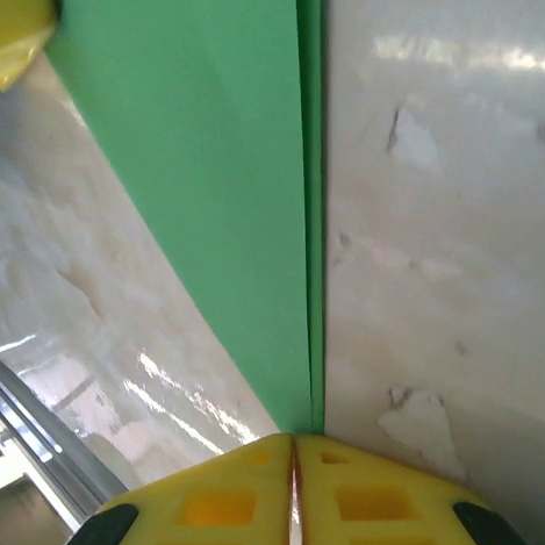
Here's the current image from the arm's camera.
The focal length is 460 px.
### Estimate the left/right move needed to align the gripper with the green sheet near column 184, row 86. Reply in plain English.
Close to 20 millimetres to the left.

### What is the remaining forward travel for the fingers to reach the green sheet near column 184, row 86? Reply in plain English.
Approximately 18 millimetres.

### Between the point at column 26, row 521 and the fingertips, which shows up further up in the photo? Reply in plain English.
The fingertips are further up in the photo.

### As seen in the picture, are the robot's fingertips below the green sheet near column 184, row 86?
Yes.

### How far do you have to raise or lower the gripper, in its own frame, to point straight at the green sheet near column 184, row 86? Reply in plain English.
Jog 69 millimetres up.

